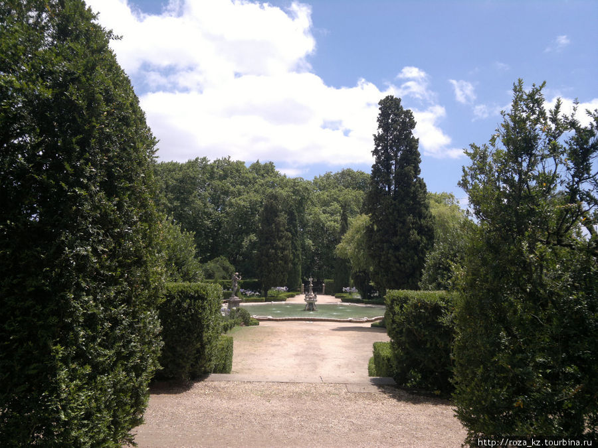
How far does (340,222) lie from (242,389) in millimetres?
34459

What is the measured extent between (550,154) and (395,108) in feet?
51.9

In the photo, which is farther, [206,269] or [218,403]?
[206,269]

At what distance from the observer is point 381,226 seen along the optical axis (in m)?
17.4

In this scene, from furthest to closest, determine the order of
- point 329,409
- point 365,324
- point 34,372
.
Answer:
point 365,324, point 329,409, point 34,372

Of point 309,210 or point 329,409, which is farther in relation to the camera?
point 309,210

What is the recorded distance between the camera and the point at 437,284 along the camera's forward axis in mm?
9312

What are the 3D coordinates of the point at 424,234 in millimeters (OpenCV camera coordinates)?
(6039, 510, 16984)

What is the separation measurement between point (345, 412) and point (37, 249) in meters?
4.43

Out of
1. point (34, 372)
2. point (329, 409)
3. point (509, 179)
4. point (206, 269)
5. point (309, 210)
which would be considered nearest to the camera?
point (34, 372)

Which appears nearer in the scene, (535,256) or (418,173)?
(535,256)

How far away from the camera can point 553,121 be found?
10.5 ft

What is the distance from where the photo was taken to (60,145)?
286 centimetres

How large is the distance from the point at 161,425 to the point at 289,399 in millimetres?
1965

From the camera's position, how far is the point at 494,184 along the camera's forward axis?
3.40m

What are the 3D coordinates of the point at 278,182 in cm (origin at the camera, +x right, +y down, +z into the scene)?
(-232, -472, 4056)

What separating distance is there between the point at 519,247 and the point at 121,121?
3.84 meters

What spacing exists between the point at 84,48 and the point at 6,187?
1.45m

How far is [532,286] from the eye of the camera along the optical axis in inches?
115

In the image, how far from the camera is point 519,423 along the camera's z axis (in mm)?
2525

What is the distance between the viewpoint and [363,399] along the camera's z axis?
18.9ft

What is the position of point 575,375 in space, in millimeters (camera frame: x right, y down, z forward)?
(1942, 1067, 2484)

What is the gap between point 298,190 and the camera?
38156mm
